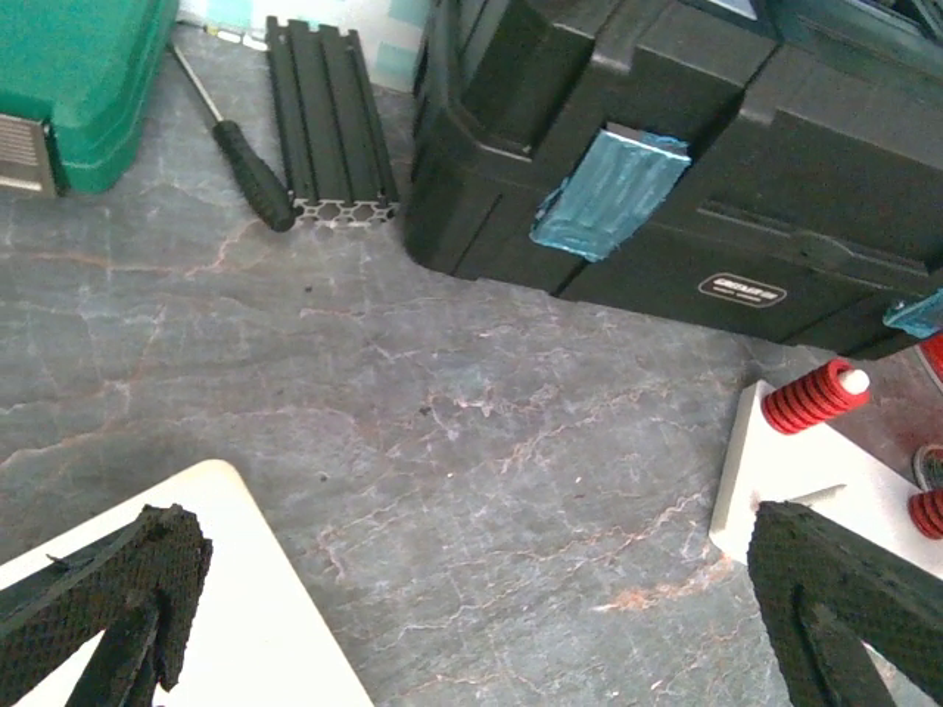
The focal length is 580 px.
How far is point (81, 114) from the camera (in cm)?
25.5
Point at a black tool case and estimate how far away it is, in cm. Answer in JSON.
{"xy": [797, 229], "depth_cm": 30.2}
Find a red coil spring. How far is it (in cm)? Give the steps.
Pixel: (814, 398)
Edges: (803, 378), (824, 420)
Size in the image = √((824 − 803)² + (420 − 378)²) = 47 px
Actual size ≈ 2.8 cm
Depth = focal length × actual size ÷ size in the image = 580 × 2.8 ÷ 47 = 34.6 cm
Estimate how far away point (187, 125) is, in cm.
33.3
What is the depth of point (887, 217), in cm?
29.7
